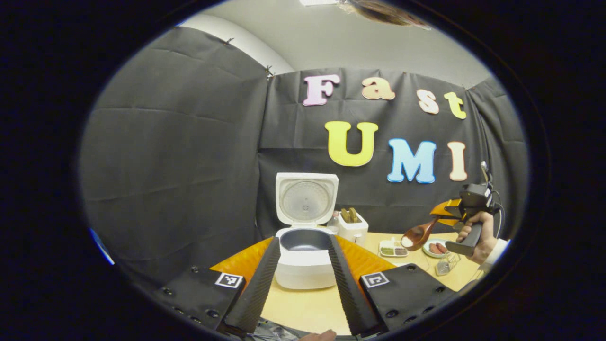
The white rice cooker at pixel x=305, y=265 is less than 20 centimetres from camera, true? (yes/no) No.
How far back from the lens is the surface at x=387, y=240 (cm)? Approximately 67.7 centimetres.
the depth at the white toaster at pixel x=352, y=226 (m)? Approximately 0.635 metres.
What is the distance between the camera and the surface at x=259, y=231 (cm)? Approximately 113.5 centimetres.
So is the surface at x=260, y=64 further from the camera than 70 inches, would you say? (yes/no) No.
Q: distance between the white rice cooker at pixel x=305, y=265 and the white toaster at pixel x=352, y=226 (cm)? Approximately 36.9 centimetres.
